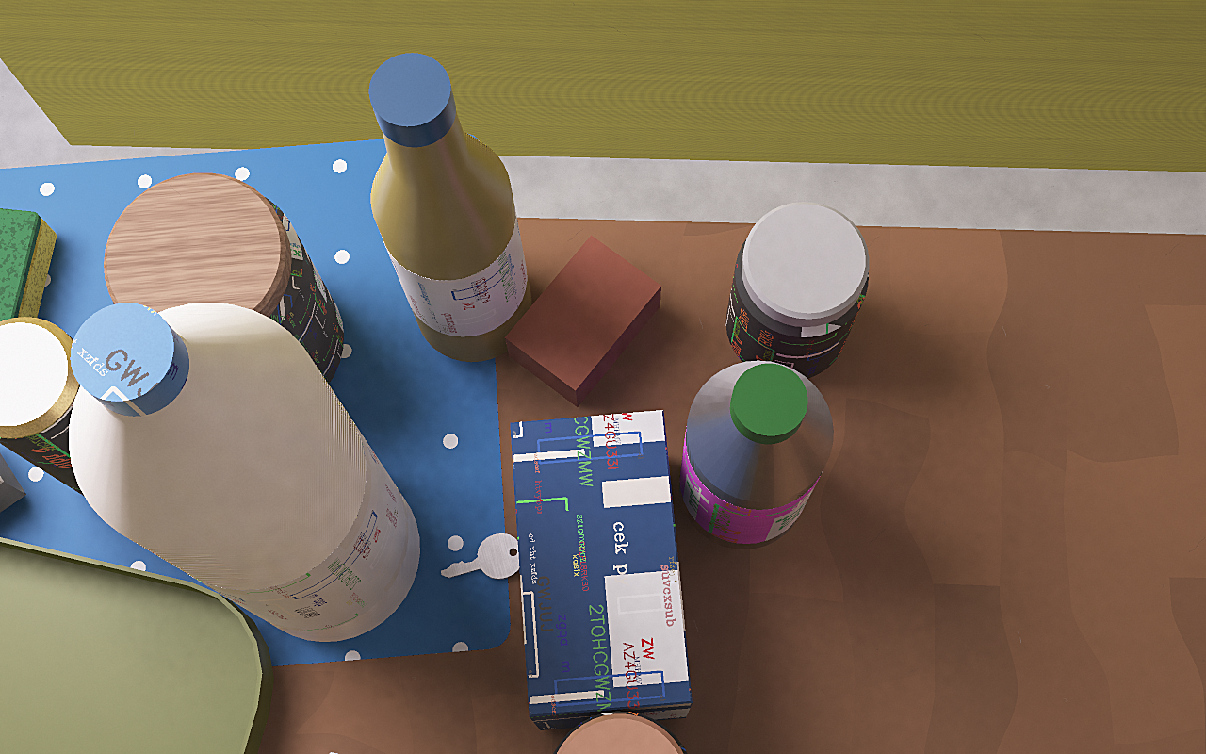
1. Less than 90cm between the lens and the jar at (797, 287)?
Yes
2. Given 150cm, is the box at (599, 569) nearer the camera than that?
Yes
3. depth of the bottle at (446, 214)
60.0cm
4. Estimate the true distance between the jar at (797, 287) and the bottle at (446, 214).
16.5cm
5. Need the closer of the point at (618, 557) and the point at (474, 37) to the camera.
The point at (618, 557)
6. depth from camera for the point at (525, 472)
65.1cm
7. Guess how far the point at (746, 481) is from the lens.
61.4cm
